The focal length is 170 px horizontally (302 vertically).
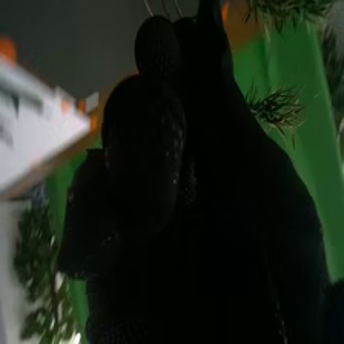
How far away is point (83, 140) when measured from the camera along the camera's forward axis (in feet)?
1.293

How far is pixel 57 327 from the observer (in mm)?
2452

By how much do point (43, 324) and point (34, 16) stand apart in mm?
2994

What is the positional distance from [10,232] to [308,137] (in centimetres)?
324.0

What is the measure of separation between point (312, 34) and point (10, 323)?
337.1cm

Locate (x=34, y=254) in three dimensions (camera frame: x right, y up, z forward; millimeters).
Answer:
(-1886, -635, 2329)

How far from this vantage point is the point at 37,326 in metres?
2.346

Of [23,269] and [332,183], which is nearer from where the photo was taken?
[332,183]

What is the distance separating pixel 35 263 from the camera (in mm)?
2325

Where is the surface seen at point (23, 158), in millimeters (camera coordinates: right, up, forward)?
(-291, 13, 333)

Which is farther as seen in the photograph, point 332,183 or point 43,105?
point 332,183

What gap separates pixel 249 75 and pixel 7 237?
2932 mm

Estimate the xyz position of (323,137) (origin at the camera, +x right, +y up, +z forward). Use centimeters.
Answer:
(94.7, 11.9, 109.0)

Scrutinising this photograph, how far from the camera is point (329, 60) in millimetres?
2149

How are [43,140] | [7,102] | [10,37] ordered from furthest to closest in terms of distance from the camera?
1. [43,140]
2. [7,102]
3. [10,37]

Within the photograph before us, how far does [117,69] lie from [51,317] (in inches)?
114.47

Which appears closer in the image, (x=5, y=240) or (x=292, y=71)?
(x=292, y=71)

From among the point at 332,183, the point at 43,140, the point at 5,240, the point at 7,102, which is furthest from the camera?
the point at 5,240

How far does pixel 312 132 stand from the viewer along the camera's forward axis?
110.5 cm

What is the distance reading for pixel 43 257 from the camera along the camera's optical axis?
2337 mm

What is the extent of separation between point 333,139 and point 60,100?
1.426 m

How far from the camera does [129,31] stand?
0.768ft

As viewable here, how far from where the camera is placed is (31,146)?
0.314 m
